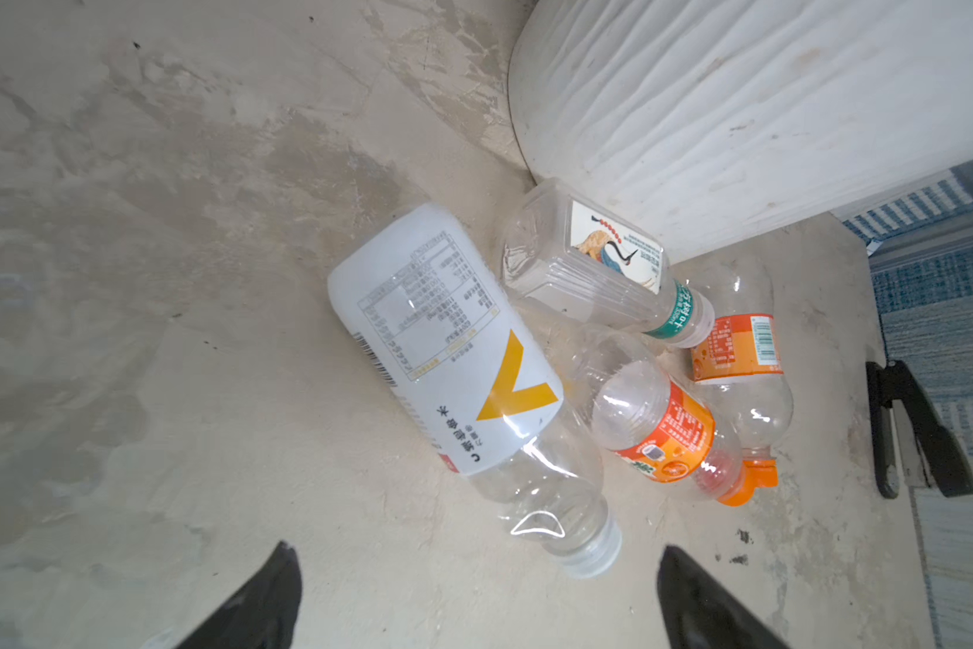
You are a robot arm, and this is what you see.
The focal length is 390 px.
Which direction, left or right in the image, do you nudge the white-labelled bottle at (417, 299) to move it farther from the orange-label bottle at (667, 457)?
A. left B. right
A. left
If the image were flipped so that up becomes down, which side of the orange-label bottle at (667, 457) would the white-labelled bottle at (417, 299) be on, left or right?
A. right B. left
B. left
